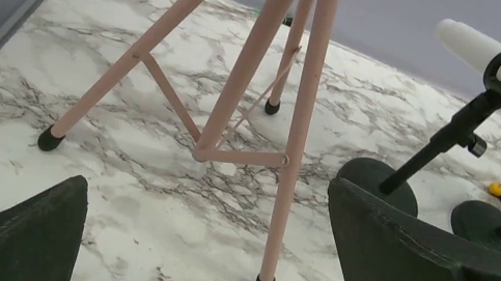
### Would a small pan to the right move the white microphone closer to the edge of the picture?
No

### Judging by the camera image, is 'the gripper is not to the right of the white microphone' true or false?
True

